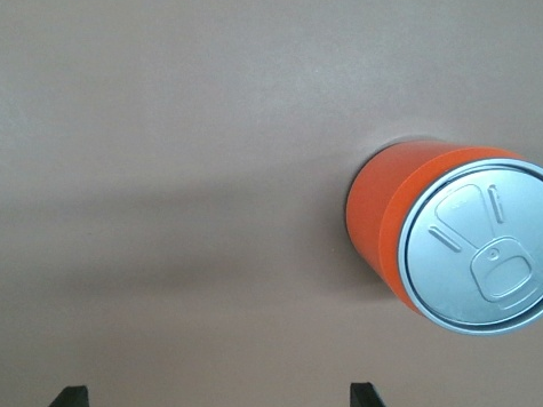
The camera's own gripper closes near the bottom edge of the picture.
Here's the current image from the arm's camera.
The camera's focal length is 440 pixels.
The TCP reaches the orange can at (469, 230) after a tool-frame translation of 208mm right, 32mm up and 230mm forward.
